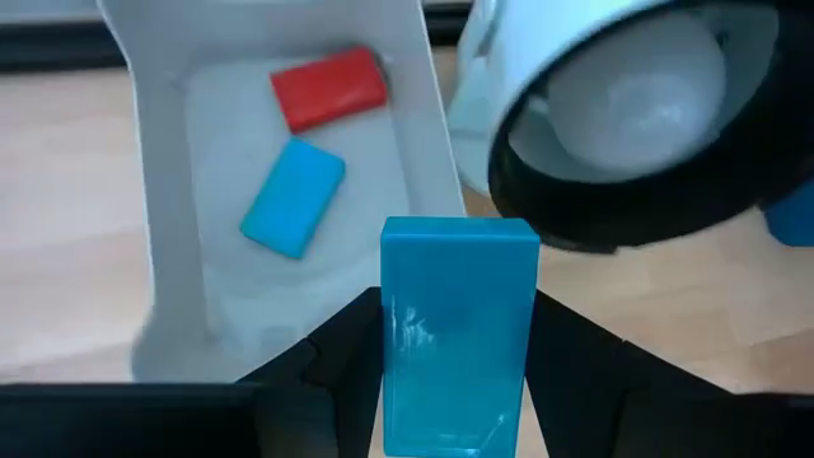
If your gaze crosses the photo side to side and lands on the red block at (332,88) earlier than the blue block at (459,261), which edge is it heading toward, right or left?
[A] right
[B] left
[A] right
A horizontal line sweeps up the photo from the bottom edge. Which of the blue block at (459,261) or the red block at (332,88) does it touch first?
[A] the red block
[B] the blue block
[B] the blue block
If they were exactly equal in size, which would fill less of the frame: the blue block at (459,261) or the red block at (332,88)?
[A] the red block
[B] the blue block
[A] the red block
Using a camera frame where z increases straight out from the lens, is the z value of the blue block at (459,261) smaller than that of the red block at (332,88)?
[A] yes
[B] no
[A] yes
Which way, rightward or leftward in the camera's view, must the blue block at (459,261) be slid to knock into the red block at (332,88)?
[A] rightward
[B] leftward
[B] leftward
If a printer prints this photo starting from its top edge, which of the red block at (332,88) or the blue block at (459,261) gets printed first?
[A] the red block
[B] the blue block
[A] the red block
